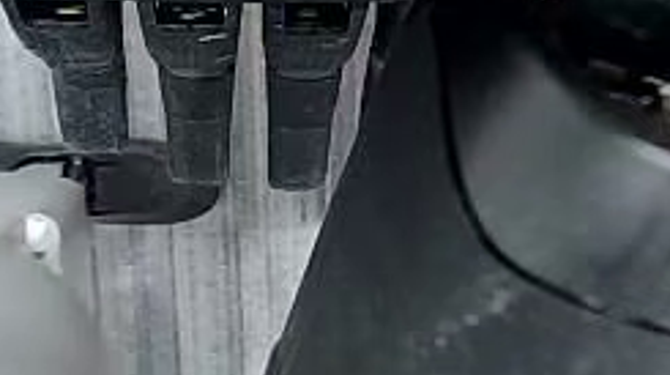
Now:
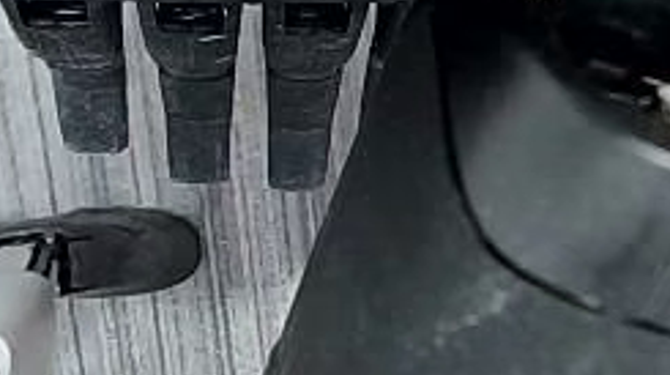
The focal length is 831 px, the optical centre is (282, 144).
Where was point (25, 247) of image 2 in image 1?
[55, 165]
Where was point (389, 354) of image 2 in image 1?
on the gripper
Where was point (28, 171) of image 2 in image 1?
hidden
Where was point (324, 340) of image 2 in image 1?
on the gripper
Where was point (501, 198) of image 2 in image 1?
on the gripper
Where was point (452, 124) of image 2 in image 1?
on the gripper
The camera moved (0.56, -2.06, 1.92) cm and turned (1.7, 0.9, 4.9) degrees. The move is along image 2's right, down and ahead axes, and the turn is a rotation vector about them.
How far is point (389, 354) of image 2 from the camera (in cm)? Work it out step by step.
Match in image 1: it moves with the camera, so can't triangulate
Depth by eye ≈ 6.5 cm
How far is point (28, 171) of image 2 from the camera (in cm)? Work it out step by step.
Match in image 1: hidden, so can't triangulate
Depth by eye ≈ 58.9 cm
